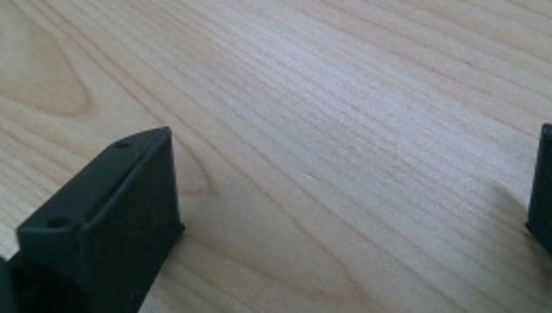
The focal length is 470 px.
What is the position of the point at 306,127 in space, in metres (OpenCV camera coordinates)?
(0.008, -0.007, 0.113)

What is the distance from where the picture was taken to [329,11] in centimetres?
12.7

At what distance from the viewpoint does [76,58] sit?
0.127 m

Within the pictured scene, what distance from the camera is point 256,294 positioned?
9.8cm

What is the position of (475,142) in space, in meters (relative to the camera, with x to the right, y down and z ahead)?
(0.048, -0.003, 0.108)

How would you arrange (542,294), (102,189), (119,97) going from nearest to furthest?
1. (102,189)
2. (542,294)
3. (119,97)

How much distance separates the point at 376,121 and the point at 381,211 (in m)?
0.023

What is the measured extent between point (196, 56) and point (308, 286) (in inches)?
2.57

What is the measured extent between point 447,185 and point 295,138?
0.122 feet

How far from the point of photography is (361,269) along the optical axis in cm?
9.9

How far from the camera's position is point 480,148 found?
0.352 ft

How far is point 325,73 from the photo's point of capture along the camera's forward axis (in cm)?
11.9

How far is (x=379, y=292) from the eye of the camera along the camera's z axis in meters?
0.097

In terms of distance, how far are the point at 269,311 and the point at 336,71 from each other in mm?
60

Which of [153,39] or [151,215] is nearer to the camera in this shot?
[151,215]

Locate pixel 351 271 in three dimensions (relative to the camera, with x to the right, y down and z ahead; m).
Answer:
(0.016, 0.024, 0.099)

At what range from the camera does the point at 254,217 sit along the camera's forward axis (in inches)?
4.14

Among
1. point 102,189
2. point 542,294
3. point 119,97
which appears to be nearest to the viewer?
point 102,189

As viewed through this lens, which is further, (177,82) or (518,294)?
(177,82)

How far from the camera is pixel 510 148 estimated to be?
107mm

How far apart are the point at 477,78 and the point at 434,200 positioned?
3.6cm

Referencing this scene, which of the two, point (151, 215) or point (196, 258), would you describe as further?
point (196, 258)

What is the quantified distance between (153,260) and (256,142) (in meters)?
0.039
